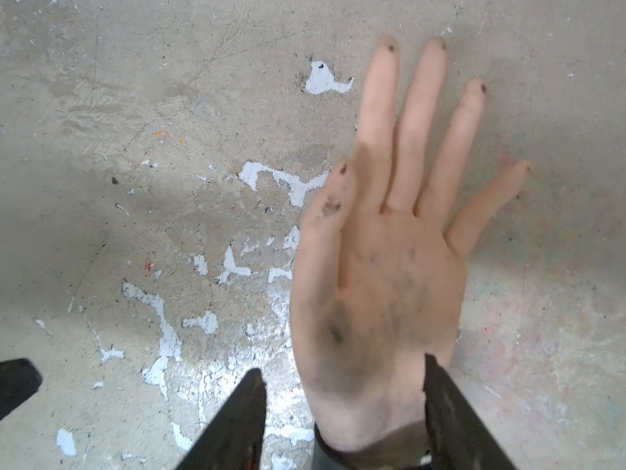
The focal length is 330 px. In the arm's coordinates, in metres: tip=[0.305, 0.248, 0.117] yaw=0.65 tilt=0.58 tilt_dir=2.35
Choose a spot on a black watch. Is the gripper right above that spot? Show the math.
Black watch: at (324, 466)
Going straight down, the gripper lands at: (351, 350)
Offset right in the image ≈ -0.012 m
Offset up in the image ≈ -0.047 m
Image right, in the arm's axes = (cos(yaw), sin(yaw)) = (cos(0.65), sin(0.65)) = (0.796, 0.605)
Image up, in the arm's axes = (-sin(yaw), cos(yaw)) = (-0.605, 0.796)
Move = offset right × image right + offset up × image up = -0.012 × (0.796, 0.605) + (-0.047) × (-0.605, 0.796) = (0.019, -0.045) m
New position = tip + move = (0.305, 0.248) + (0.019, -0.045) = (0.324, 0.203) m
Length of the move = √(0.019² + (-0.045)²) = 0.049 m
Lined up (within 0.02 m)? 0.049 ≥ 0.02, so no
